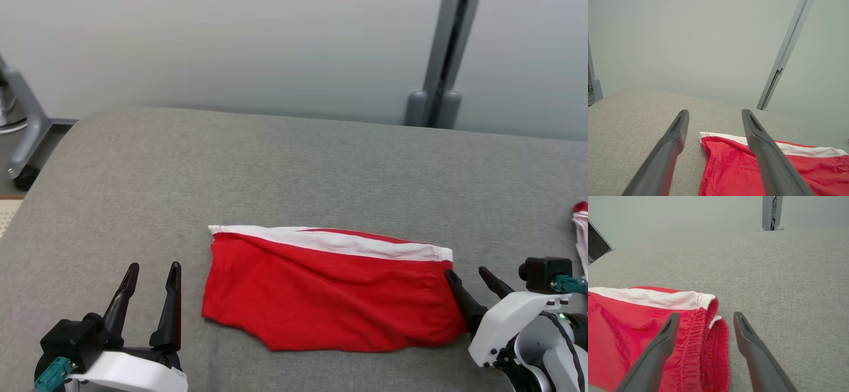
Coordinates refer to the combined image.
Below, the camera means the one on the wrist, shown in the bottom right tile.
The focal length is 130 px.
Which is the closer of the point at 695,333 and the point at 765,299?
the point at 695,333

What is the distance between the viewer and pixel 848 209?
0.48m

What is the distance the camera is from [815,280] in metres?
0.19

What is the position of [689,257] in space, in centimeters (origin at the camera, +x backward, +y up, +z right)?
(-30.2, 8.2, -6.6)

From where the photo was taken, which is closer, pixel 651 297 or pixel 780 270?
pixel 651 297

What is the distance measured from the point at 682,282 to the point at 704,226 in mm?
486

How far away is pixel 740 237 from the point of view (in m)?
0.33

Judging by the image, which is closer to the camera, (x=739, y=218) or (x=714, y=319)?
(x=714, y=319)

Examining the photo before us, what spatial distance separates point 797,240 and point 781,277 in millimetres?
117

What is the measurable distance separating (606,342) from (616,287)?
0.16 metres

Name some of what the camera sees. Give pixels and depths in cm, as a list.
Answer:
- shorts [612, 332]: 17.7 cm

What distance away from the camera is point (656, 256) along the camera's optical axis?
0.35m

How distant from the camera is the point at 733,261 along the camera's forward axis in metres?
0.25

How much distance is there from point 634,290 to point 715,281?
5.26 inches

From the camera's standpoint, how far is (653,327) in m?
0.17

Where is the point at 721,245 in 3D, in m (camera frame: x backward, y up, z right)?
(-0.310, 0.107, 0.006)

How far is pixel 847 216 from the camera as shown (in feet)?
1.61

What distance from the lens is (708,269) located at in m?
0.25
